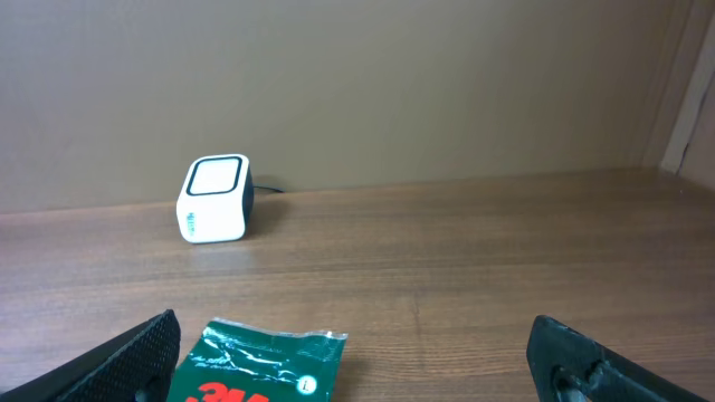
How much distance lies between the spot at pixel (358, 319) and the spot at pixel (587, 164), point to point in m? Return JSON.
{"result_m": 0.544}
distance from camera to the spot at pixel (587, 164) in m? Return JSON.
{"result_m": 0.654}
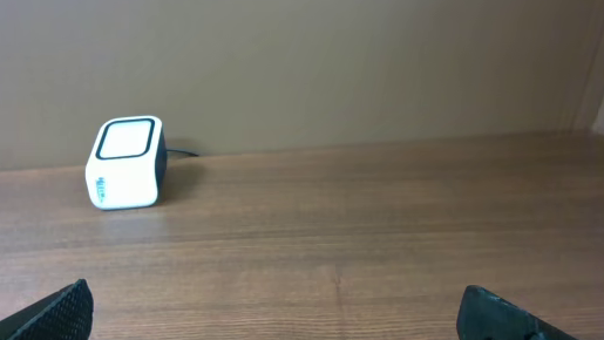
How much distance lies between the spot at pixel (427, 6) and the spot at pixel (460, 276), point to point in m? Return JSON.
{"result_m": 0.402}
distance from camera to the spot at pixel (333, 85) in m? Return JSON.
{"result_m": 0.615}
